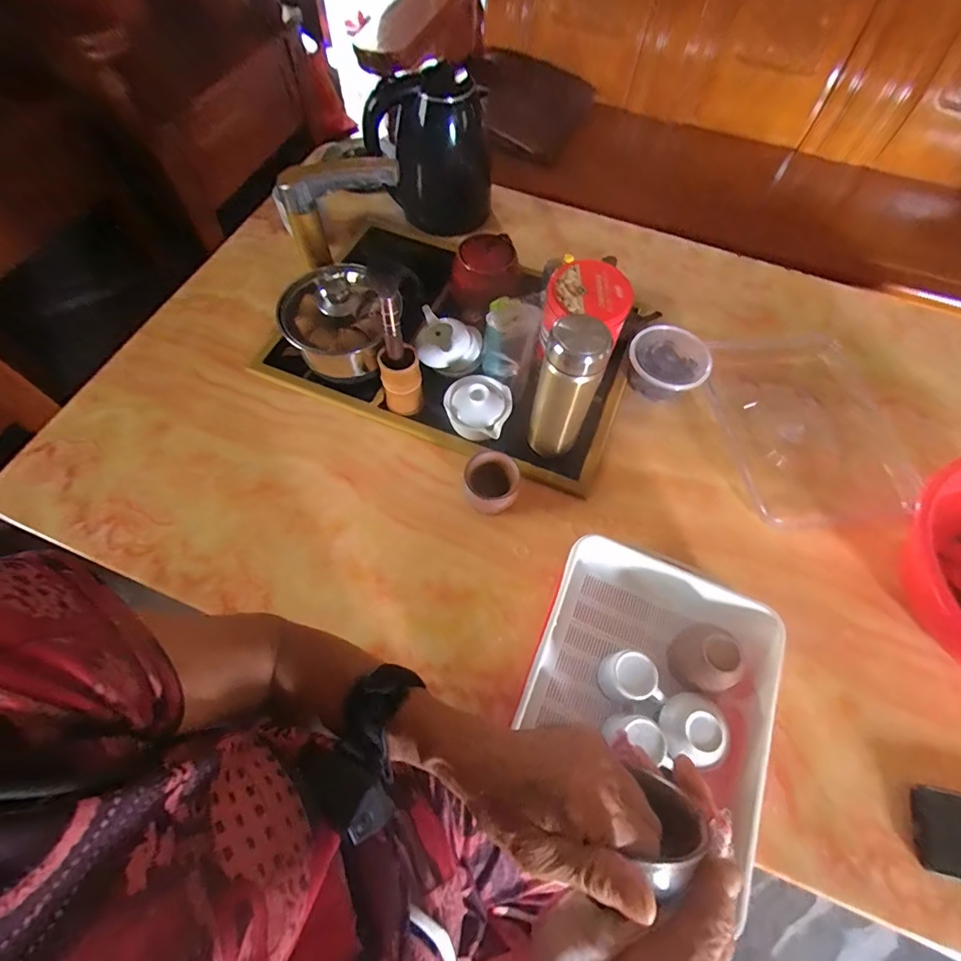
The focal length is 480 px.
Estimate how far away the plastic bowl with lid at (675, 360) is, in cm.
68.6
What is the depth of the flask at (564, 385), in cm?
57.4
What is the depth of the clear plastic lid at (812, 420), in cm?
68.1
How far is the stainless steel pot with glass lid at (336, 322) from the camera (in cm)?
61.5
